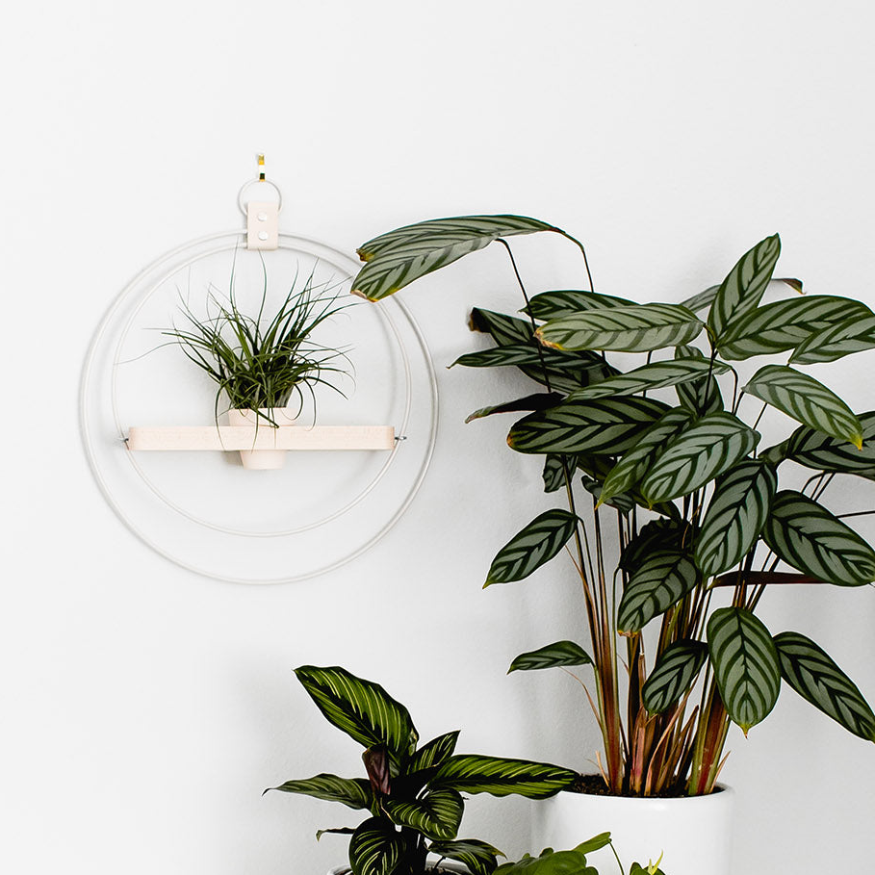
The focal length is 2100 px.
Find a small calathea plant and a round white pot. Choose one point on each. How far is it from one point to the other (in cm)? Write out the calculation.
Small calathea plant: pixel (409, 787), depth: about 168.0 cm
Round white pot: pixel (681, 862), depth: about 168.5 cm
Gap in the image plane: about 22.6 cm
Depth gap = 168.5 - 168.0 = 0.5 cm
Straight-line distance = sqrt(gap in the image plane^2 + depth gap^2) = sqrt(22.6^2 + 0.5^2) = 22.6 cm
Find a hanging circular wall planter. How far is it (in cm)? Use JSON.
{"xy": [205, 448], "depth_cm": 173.9}
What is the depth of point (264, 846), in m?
1.85
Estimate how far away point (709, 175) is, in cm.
182.4
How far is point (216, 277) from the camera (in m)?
1.81
